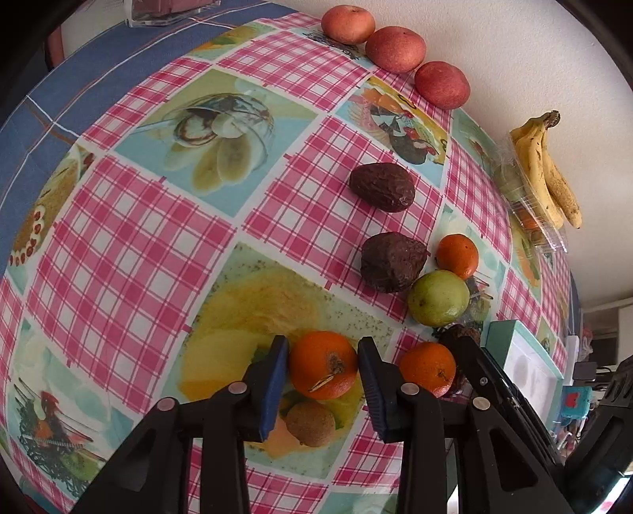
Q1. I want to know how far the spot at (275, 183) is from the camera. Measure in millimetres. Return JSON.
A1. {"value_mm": 137}

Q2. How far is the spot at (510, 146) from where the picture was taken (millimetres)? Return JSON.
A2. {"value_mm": 203}

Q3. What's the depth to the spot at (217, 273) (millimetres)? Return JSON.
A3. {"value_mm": 118}

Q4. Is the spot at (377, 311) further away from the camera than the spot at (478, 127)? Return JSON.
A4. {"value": false}

